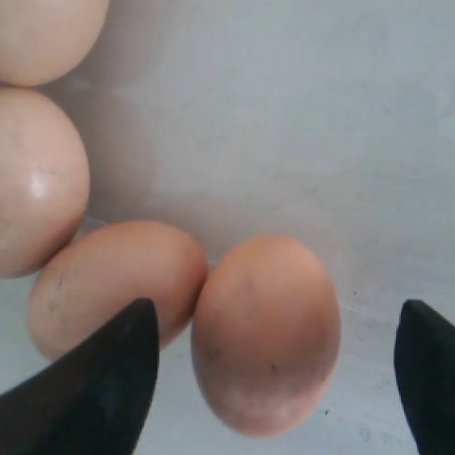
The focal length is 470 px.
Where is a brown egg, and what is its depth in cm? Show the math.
Position in the image: (265, 338)
Edge pixels: (265, 234), (265, 436)
Apparent span = 436 - 234 = 202 px
Physical span ~ 5.3 cm
Depth = focal length * physical span / apparent span = 470 * 5.3 / 202 = 12.3 cm
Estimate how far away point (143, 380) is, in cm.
10.5
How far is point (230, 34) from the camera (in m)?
0.149
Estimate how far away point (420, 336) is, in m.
0.102
